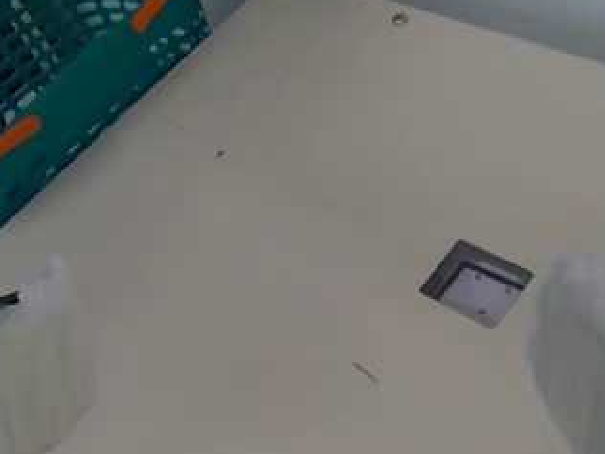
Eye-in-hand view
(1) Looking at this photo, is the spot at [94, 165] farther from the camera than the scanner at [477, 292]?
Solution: yes
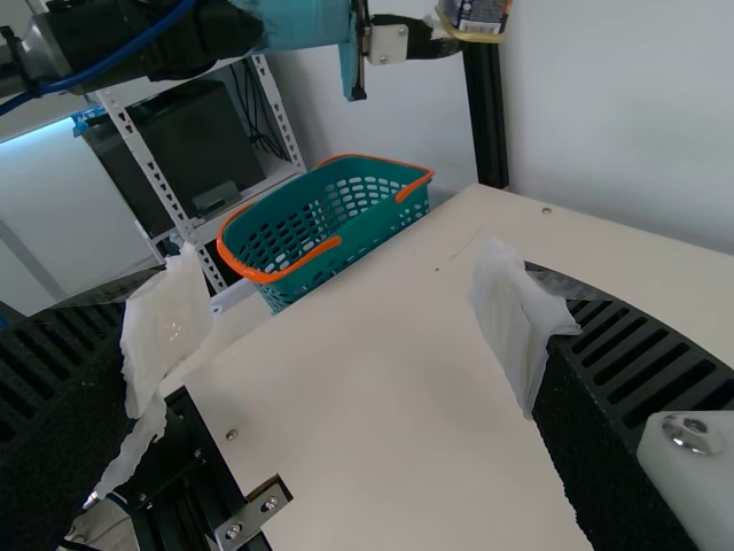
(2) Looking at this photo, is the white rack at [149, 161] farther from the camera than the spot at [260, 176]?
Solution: no
